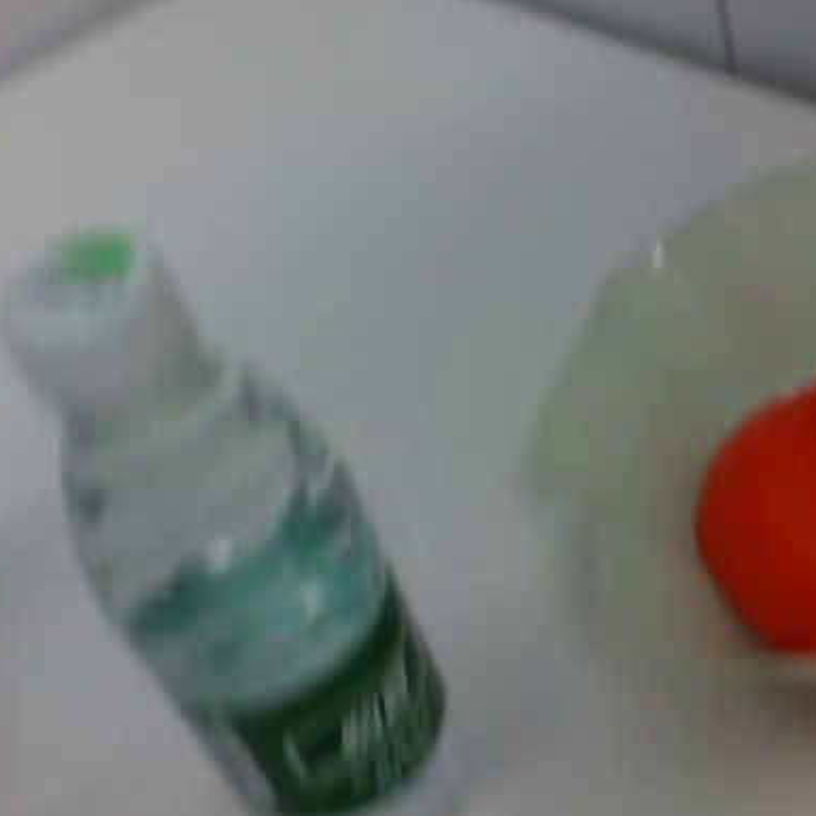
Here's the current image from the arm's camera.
### If one person said the white cap seen at (98,332) is left of the bottle seen at (226,545) and another said the bottle seen at (226,545) is left of the white cap seen at (98,332), which claim would be wrong, the first claim or the second claim?
the second claim

### When the wrist drifts right in the image from above the bottle seen at (226,545), is it going toward or away from the white cap seen at (98,332)?
away from

### Which of the white cap seen at (98,332) or the bottle seen at (226,545) would leave less free room in a box after being packed?
the bottle

### Would the bottle seen at (226,545) take up less room on the table than the white cap seen at (98,332)?
no

### Would the pale green fruit plate seen at (802,268) get closer to the centre if the camera's view shifted left?
no

